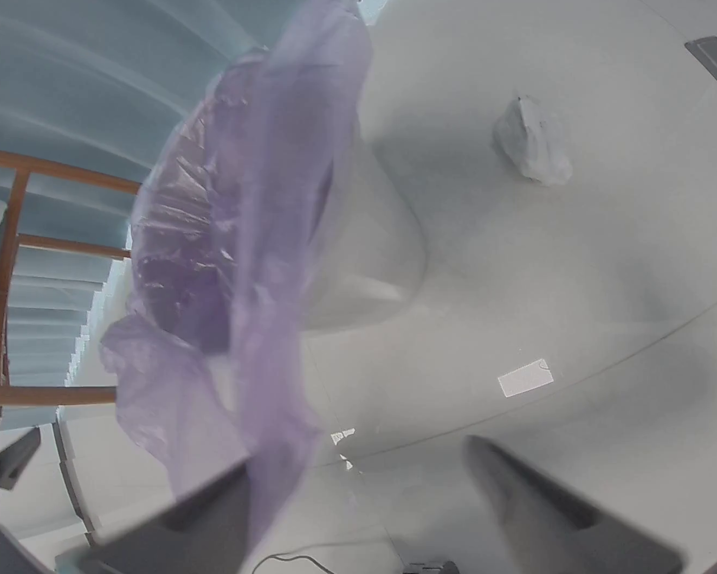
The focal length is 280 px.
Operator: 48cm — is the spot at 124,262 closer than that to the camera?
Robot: No.
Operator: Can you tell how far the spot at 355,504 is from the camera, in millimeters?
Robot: The spot at 355,504 sits about 351mm away.
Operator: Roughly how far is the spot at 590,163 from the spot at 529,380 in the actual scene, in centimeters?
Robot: Approximately 27.1cm.
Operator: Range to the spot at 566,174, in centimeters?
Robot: Close to 26.1cm.
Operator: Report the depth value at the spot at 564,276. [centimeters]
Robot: 26.5cm from the camera.
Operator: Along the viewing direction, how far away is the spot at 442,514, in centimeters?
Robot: That's 29.1cm.
